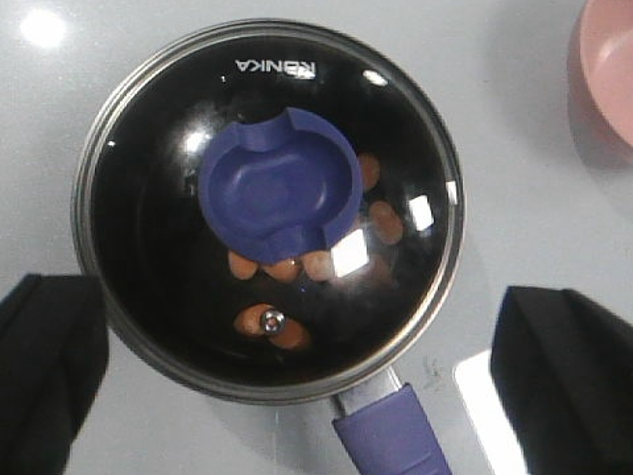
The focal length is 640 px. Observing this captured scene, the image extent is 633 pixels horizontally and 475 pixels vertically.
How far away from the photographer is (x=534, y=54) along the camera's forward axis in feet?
1.294

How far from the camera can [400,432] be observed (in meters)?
0.286

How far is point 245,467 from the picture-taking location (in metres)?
0.359

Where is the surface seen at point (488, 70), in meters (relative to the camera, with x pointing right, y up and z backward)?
(0.105, 0.102, -0.391)

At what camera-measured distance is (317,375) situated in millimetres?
283

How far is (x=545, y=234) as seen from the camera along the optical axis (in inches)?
15.14

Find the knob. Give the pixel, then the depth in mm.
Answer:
(280, 189), 244 mm

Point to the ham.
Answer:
(309, 267)

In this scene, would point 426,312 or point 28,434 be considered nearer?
point 28,434

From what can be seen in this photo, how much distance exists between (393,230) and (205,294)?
0.287ft

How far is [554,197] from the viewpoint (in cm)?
38.7

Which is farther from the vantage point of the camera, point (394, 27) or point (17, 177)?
point (394, 27)

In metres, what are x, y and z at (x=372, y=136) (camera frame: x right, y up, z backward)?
(0.026, 0.046, -0.296)

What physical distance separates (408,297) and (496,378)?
181 mm

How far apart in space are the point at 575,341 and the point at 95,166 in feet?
0.781

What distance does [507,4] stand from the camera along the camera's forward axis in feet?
1.300

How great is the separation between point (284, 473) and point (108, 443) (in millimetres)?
94

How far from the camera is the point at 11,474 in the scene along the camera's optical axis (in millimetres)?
73

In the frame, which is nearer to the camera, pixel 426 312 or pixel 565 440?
pixel 565 440
